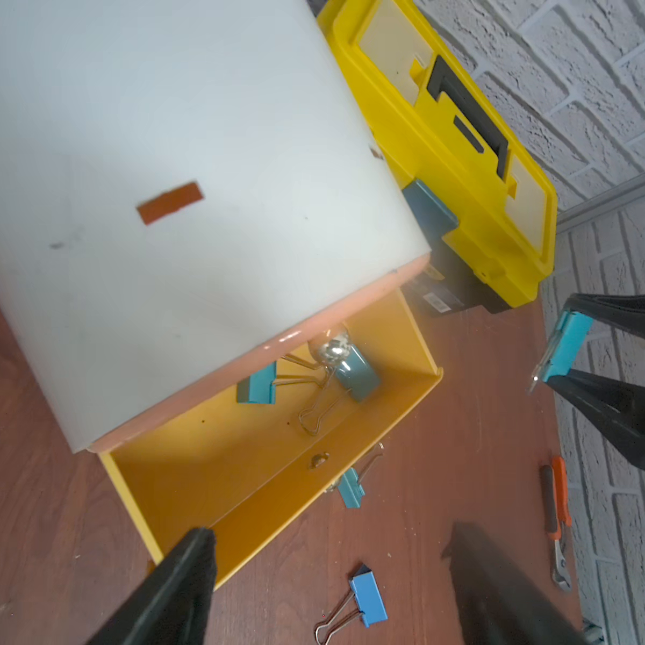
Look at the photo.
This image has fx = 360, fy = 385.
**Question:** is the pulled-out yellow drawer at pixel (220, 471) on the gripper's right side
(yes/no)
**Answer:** no

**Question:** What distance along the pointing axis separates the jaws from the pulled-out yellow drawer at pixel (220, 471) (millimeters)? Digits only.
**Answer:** 121

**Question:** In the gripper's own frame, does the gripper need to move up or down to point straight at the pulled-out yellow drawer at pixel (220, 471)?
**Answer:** down

